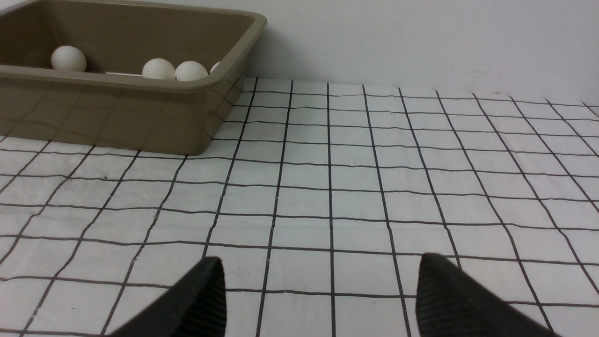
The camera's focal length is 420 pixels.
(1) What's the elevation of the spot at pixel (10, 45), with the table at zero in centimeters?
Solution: 5.6
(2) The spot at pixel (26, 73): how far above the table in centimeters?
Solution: 8.5
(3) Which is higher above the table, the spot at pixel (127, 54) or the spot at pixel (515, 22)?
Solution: spot at pixel (515, 22)
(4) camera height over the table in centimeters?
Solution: 23.9
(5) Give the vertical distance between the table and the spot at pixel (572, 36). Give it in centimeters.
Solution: 8.4
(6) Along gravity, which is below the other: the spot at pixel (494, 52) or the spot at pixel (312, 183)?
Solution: spot at pixel (312, 183)
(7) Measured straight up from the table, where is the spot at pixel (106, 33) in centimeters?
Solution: 5.1
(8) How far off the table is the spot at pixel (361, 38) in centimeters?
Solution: 6.3
